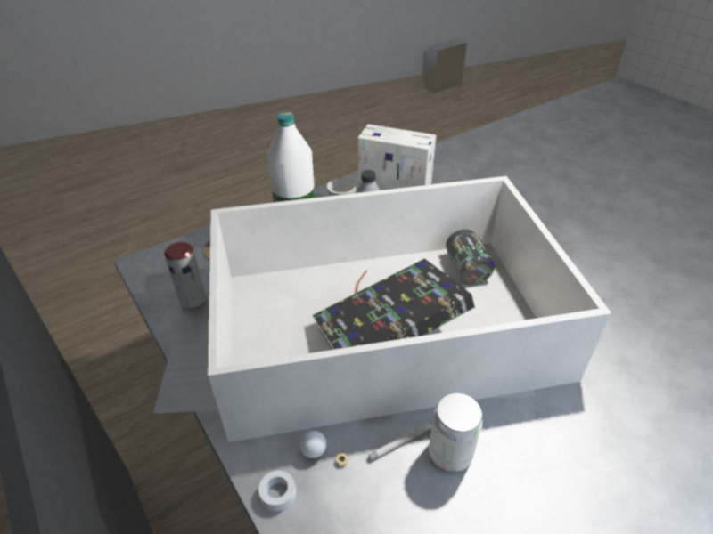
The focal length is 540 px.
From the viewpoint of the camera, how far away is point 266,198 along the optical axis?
2719 mm

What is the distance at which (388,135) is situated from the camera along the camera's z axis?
1119mm

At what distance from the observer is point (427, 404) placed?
88.2cm

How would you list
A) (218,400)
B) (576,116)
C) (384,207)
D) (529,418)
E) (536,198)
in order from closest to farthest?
(218,400)
(529,418)
(384,207)
(536,198)
(576,116)

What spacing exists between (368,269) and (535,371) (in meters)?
0.414

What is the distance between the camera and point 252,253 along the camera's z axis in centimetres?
110.1

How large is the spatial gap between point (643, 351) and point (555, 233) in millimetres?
357

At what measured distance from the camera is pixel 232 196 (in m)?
2.733

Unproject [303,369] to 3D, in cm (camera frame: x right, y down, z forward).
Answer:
(-7.5, 14.6, 76.3)

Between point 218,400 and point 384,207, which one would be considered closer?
point 218,400

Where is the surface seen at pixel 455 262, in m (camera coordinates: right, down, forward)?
(0.202, -0.010, 1.092)

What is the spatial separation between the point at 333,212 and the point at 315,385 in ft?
1.314

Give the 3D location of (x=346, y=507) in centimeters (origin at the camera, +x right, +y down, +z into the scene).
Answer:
(-1.5, 34.4, 76.5)

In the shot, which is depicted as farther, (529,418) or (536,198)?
(536,198)

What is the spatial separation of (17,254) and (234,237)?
1840 mm

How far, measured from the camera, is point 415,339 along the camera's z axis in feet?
2.553

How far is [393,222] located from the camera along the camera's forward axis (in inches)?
44.09

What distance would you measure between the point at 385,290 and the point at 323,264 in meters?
0.207

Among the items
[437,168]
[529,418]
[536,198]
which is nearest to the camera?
[529,418]

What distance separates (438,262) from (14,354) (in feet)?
2.576

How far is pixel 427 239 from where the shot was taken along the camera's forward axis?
116.8 centimetres

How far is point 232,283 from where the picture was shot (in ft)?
3.666
